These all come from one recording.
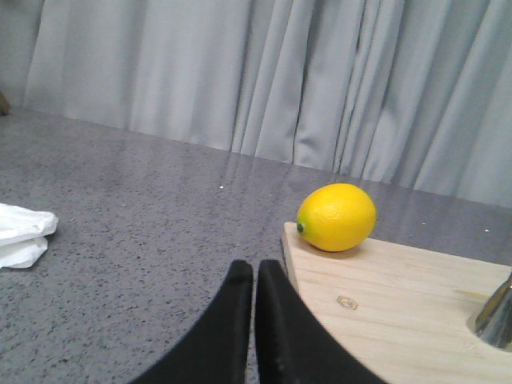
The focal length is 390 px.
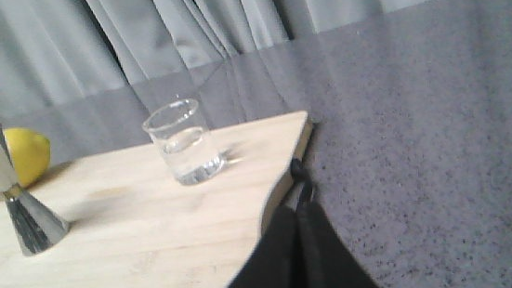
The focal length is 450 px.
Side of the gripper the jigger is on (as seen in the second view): left
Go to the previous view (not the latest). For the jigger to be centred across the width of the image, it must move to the left.
